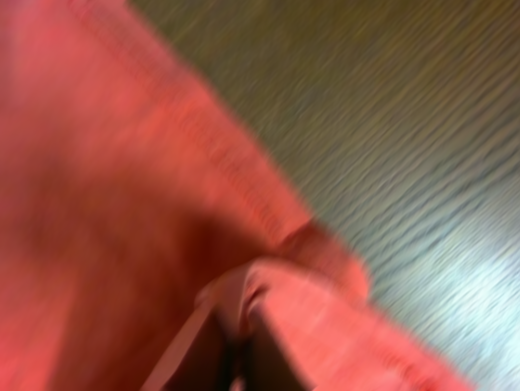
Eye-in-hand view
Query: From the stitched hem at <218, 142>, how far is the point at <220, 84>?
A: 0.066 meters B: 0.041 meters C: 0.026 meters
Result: C
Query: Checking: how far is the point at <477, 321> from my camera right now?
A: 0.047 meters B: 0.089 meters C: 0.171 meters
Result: C
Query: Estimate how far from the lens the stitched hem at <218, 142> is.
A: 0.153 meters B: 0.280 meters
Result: A
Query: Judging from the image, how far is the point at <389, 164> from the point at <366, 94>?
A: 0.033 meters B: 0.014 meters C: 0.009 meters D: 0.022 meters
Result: A
